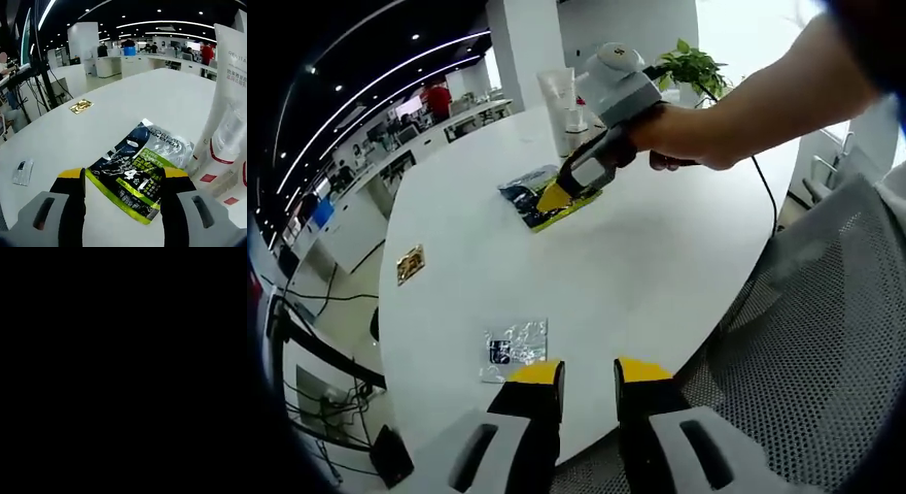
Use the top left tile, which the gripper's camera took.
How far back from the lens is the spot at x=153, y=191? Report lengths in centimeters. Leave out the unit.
11.5
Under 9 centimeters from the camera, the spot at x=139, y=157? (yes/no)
no
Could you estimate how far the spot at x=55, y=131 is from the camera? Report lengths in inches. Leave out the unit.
8.9
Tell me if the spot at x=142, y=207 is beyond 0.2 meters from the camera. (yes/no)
no
